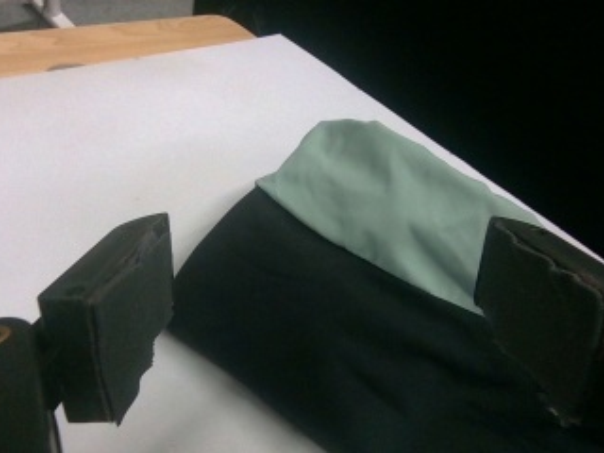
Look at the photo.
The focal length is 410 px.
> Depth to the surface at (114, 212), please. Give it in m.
That's 0.242 m.
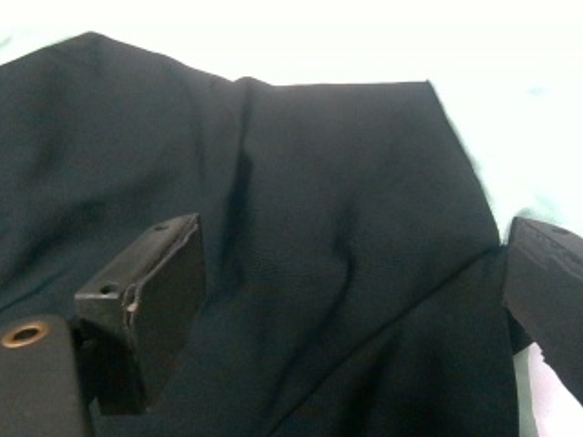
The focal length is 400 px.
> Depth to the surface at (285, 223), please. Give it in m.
That's 0.187 m.
